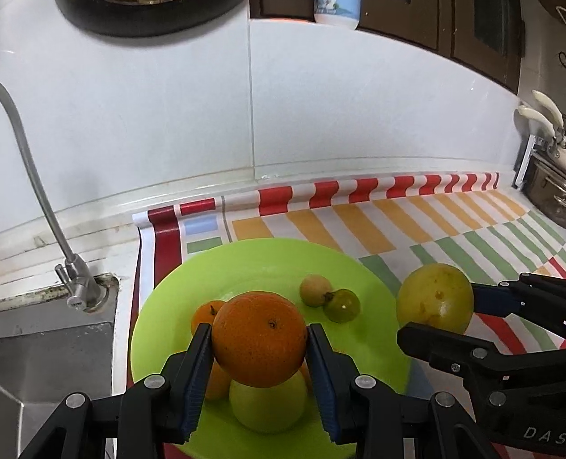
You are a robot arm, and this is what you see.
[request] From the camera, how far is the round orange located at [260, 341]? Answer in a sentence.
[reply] The distance from the camera to the round orange located at [260, 341] is 9.3 cm.
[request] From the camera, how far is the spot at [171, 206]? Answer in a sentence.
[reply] The distance from the camera to the spot at [171, 206] is 30.2 cm.
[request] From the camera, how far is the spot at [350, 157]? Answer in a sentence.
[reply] The distance from the camera to the spot at [350, 157] is 38.1 cm.
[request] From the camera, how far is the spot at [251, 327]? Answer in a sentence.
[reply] The distance from the camera to the spot at [251, 327] is 9.6 cm.
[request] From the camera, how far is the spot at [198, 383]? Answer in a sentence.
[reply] The distance from the camera to the spot at [198, 383] is 7.8 cm.
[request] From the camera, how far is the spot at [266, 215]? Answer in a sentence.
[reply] The distance from the camera to the spot at [266, 215] is 35.9 cm.
